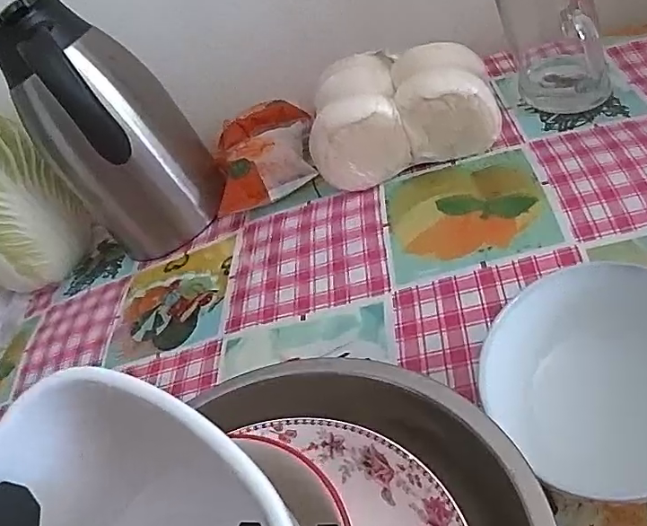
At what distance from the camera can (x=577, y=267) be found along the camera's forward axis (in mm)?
236

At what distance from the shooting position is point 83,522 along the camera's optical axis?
0.147 metres

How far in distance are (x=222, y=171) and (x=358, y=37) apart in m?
0.208

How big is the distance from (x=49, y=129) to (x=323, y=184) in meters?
0.242

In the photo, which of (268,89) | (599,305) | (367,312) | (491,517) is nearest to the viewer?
(491,517)

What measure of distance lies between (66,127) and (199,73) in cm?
20.1

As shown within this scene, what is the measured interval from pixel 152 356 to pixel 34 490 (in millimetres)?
265

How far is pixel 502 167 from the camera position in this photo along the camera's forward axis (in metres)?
0.391

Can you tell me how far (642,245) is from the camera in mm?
295

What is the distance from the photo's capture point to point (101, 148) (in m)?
0.389

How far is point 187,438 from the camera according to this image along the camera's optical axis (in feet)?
0.412

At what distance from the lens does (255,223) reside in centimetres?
47.1

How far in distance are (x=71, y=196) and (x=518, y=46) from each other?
45.5 cm

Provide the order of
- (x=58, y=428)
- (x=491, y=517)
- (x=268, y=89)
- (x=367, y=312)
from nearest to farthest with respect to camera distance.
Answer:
(x=58, y=428), (x=491, y=517), (x=367, y=312), (x=268, y=89)

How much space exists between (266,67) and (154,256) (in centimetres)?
24.3

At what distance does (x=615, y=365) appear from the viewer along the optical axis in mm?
223

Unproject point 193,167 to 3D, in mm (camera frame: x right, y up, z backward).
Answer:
(-116, 91, -491)

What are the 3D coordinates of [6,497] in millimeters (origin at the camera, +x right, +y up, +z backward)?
(-92, -63, -128)

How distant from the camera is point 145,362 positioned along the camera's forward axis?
40.3cm

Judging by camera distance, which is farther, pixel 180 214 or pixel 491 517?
pixel 180 214

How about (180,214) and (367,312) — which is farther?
(180,214)

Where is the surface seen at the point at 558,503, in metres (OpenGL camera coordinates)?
(0.109, -0.102, -0.214)

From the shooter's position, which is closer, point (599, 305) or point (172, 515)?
point (172, 515)
